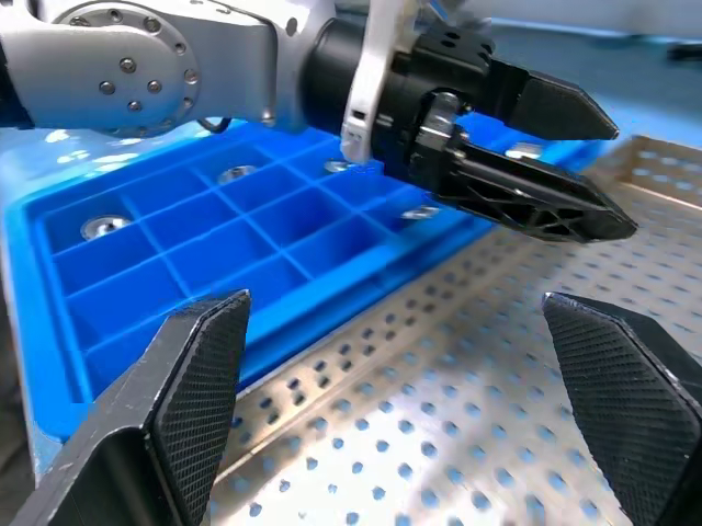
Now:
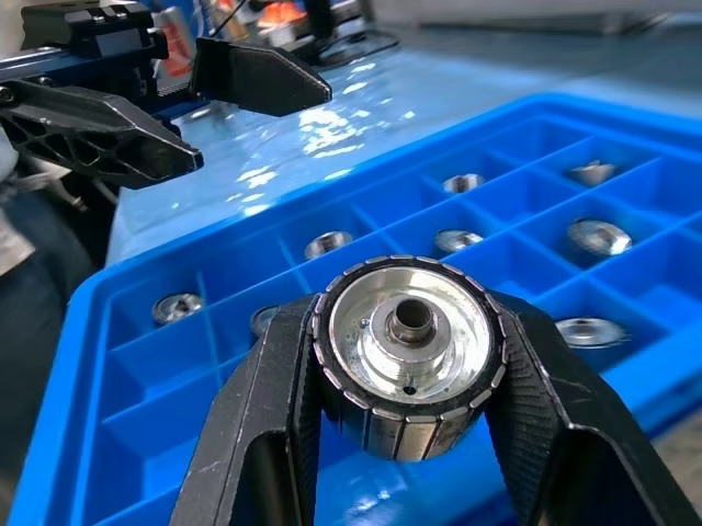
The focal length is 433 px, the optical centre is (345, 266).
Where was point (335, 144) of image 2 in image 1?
hidden
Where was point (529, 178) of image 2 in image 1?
hidden
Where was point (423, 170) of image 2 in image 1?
hidden
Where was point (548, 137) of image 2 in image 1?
hidden
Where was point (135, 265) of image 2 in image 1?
[63, 189]
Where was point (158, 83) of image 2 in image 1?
hidden
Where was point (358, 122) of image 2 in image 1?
hidden
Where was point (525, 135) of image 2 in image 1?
hidden
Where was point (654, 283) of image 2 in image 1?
hidden
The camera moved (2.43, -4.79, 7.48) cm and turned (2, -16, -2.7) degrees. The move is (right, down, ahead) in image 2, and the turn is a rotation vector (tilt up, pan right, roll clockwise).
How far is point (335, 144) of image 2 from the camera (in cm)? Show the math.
Match in image 1: hidden, so can't triangulate
Estimated depth ~ 48.9 cm
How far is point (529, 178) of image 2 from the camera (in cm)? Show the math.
Match in image 1: hidden, so can't triangulate
Estimated depth ~ 26.5 cm
